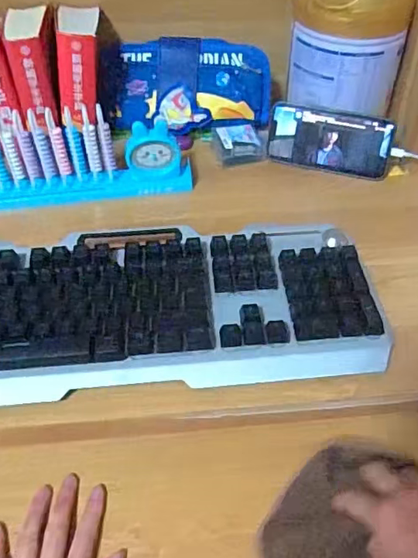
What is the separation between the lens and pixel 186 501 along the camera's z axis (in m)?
0.578

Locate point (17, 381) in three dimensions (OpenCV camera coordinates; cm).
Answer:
(-14.9, 7.9, 41.3)

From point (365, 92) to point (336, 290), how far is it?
272 mm

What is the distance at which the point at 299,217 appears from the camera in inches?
22.00

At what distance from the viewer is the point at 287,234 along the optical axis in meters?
0.506

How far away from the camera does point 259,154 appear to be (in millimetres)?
634

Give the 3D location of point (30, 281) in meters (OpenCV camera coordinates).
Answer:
(-0.157, 0.002, 0.461)

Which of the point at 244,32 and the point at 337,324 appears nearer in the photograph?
the point at 337,324

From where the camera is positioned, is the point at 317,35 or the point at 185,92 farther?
the point at 185,92

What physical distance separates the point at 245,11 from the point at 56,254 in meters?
0.449

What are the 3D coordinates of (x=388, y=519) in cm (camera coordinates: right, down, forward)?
(14.2, 19.0, 41.2)

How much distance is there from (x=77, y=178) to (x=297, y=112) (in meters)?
0.271

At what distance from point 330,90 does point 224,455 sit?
43.8cm

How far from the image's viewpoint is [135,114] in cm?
65.7

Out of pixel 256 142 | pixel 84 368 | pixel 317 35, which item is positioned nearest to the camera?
pixel 84 368

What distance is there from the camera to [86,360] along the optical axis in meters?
0.423

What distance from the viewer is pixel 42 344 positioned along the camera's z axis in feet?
1.400

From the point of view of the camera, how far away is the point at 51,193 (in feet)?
1.952

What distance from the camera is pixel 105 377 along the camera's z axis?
41.7 centimetres

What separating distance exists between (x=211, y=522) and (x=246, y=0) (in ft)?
2.147

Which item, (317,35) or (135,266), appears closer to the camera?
(135,266)

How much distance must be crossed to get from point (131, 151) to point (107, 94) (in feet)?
0.405

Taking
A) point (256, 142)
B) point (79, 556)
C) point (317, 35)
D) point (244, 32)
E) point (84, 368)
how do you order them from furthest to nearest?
point (244, 32), point (256, 142), point (317, 35), point (79, 556), point (84, 368)
